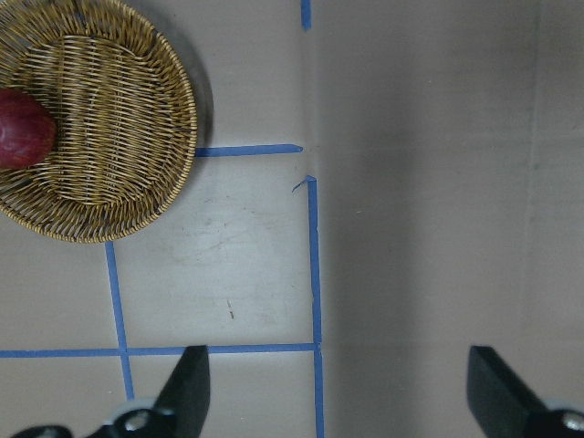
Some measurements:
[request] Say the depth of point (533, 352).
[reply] About 510 millimetres.
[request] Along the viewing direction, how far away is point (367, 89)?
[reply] About 444 millimetres.
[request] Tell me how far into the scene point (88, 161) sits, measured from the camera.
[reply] About 465 millimetres.
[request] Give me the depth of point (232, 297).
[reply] About 503 millimetres.
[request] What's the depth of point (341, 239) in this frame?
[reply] About 483 millimetres.
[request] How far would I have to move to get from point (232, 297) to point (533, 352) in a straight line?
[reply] About 367 millimetres.
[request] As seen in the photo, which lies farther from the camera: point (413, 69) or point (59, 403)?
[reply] Point (59, 403).
